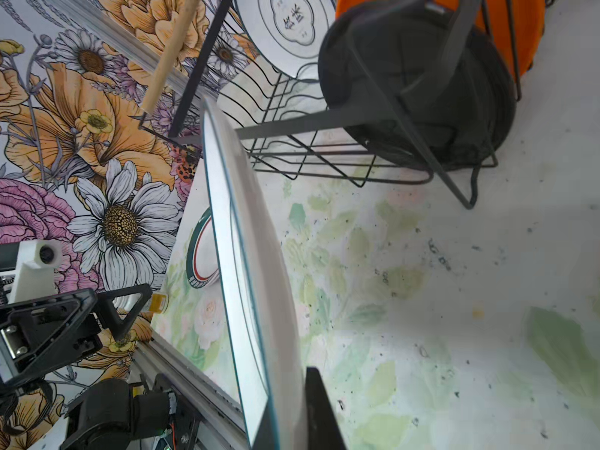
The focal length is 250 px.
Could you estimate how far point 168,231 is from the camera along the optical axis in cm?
76.8

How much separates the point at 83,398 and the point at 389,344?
0.460 metres

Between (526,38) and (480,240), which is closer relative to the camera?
(526,38)

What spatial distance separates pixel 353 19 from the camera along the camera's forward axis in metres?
0.163

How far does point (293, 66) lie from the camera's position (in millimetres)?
447

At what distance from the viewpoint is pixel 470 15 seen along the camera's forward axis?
0.113 metres

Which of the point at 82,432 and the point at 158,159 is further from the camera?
the point at 158,159

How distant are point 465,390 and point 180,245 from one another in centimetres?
66.6

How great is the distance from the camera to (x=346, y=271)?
28.9 centimetres

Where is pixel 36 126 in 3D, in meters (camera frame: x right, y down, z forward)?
(-0.605, -0.211, 0.583)

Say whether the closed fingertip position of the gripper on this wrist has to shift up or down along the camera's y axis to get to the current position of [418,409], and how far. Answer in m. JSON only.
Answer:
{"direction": "down", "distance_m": 0.086}

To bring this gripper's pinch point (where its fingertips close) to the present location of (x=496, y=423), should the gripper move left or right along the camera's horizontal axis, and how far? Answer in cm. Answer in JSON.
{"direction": "right", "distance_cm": 13.7}

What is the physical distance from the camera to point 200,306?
49.9 centimetres

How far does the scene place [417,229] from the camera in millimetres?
248

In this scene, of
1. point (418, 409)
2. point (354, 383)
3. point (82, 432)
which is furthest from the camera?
point (82, 432)

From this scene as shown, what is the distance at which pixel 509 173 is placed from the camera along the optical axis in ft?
0.691

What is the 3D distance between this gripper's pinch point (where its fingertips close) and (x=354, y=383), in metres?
0.184

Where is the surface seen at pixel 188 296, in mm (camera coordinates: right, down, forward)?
(-249, 149, 552)

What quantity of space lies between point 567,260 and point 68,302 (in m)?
0.412

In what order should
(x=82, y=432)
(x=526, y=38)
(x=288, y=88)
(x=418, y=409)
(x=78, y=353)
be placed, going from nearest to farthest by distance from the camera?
1. (x=526, y=38)
2. (x=418, y=409)
3. (x=78, y=353)
4. (x=82, y=432)
5. (x=288, y=88)

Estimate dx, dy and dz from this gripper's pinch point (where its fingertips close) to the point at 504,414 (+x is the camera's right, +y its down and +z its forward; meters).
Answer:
(0.142, 0.066, 0.075)

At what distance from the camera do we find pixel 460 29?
114 mm

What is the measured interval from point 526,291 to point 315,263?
0.664 ft

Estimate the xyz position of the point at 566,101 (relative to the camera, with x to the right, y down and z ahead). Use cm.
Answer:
(20.5, -8.8, 20.2)

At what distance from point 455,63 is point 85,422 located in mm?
536

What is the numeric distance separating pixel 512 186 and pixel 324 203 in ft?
0.649

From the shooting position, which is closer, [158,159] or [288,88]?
[288,88]
